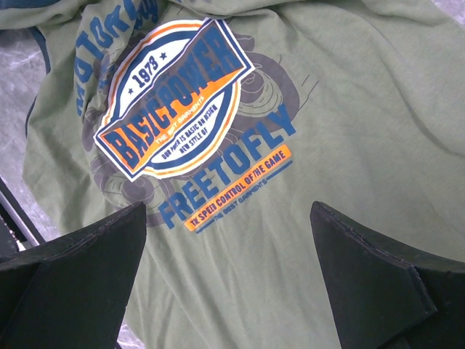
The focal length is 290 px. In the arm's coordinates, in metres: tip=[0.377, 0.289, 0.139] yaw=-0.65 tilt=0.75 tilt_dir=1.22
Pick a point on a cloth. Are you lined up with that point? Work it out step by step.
Cloth: at (244, 115)
Going straight down, the gripper lands at: (269, 172)
Offset right in the image ≈ -0.022 m
Offset up in the image ≈ 0.051 m
Image right, in the arm's axes = (cos(yaw), sin(yaw)) = (cos(-0.65), sin(-0.65)) = (0.796, -0.605)
Image up, in the arm's axes = (-sin(yaw), cos(yaw)) = (0.605, 0.796)
Move = offset right × image right + offset up × image up = -0.022 × (0.796, -0.605) + 0.051 × (0.605, 0.796) = (0.013, 0.054) m
New position = tip + move = (0.377, 0.289) + (0.013, 0.054) = (0.390, 0.343) m
Distance to move = √(0.013² + 0.054²) = 0.056 m
Lined up (within 0.02 m)? 0.056 ≥ 0.02, so no
